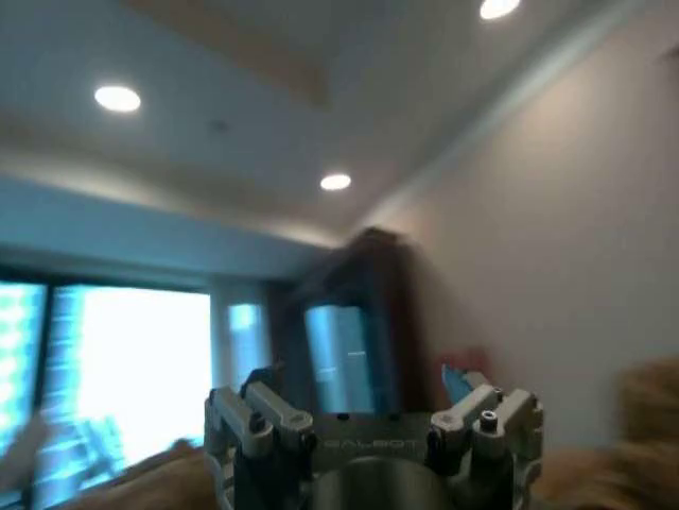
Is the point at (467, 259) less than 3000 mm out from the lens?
Yes

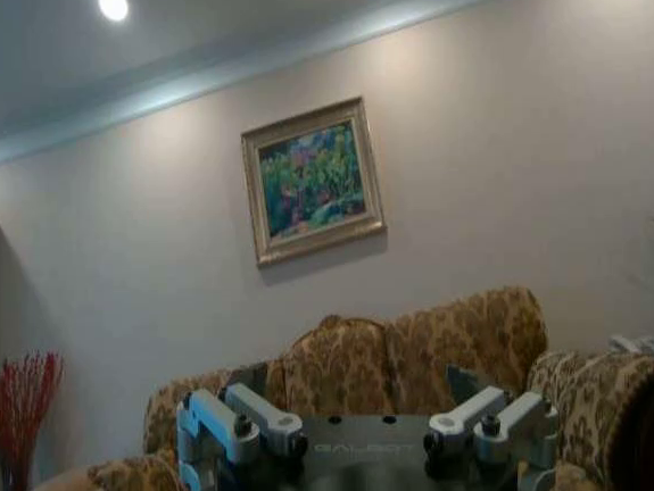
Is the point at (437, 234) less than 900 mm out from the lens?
No

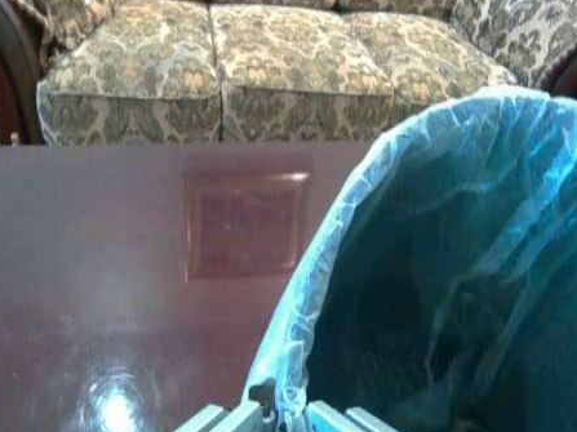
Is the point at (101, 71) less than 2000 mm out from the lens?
Yes

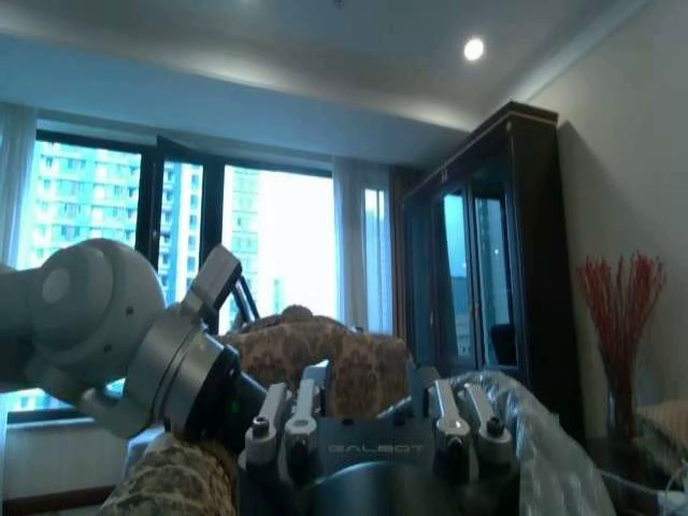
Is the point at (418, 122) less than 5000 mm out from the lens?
Yes

